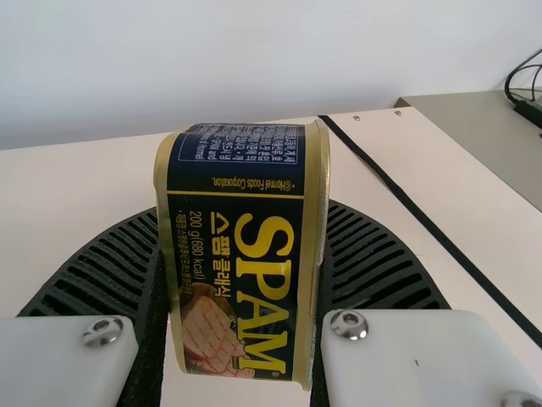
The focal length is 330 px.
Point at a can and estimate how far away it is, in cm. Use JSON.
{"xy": [243, 188], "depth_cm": 8.9}
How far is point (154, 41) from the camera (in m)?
0.383
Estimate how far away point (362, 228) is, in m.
0.106
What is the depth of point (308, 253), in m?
0.094
